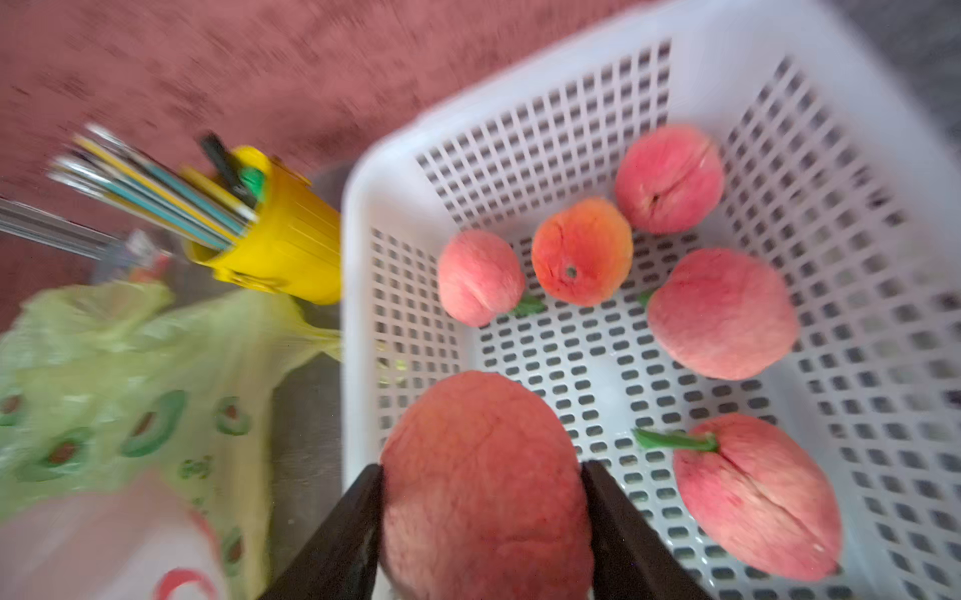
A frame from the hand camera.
From the image, the width of the small peach at (582, 251) is estimated at 65 mm.
The big peach at (483, 482) is at a depth of 79 mm.
